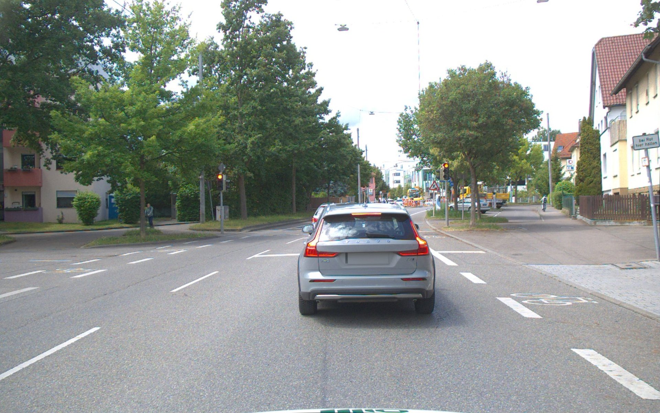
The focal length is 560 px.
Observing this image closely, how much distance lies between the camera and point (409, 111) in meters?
42.5

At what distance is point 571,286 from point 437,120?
15.7m

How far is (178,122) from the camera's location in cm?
2789

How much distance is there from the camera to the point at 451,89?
25.4 m

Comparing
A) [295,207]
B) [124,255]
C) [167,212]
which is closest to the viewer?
[124,255]

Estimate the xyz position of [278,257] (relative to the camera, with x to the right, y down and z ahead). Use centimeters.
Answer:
(-170, 152, 1644)

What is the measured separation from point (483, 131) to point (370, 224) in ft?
55.3

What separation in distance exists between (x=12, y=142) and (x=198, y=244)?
79.1 feet

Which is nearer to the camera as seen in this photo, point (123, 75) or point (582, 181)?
point (123, 75)

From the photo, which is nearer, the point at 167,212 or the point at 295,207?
the point at 295,207

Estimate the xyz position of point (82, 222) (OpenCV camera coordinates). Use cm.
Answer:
(-1900, 136, 4171)

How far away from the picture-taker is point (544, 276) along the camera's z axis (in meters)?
11.5

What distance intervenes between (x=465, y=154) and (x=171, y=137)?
14032mm

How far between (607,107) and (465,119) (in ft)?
74.4

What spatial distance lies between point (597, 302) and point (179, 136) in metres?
20.2

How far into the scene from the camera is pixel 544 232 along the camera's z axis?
2314 cm

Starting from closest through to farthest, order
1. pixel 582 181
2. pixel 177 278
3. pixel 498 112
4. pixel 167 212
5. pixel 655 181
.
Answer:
pixel 177 278 → pixel 498 112 → pixel 655 181 → pixel 582 181 → pixel 167 212

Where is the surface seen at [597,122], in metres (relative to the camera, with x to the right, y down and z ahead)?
(22.27, -6.52, 47.20)

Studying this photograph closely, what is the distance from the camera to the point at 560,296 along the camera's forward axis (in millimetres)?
9091

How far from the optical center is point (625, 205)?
82.7ft

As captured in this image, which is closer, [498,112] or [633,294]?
[633,294]

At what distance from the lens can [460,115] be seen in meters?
24.5

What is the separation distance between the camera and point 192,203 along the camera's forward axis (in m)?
45.0
